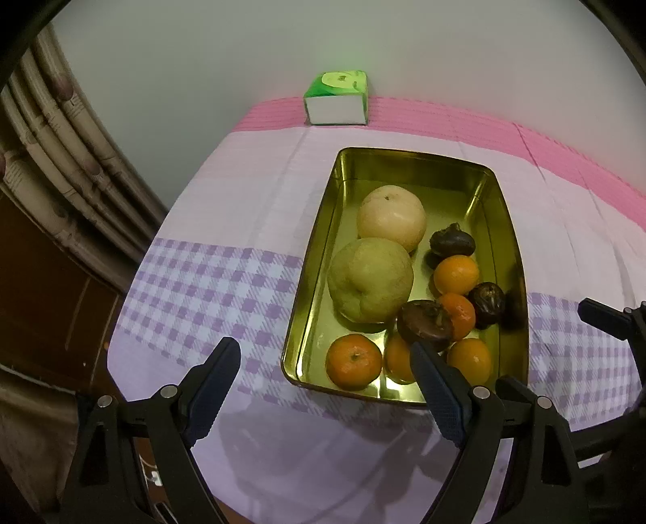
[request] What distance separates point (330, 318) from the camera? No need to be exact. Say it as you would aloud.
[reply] twenty centimetres
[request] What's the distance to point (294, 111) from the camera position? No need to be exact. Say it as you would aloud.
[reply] thirty-nine centimetres
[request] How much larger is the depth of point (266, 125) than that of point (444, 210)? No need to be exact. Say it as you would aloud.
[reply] fourteen centimetres
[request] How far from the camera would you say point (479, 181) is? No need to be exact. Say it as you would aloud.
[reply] twenty-two centimetres
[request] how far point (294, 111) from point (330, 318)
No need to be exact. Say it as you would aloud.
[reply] thirty-nine centimetres
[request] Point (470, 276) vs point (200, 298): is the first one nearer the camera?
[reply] yes
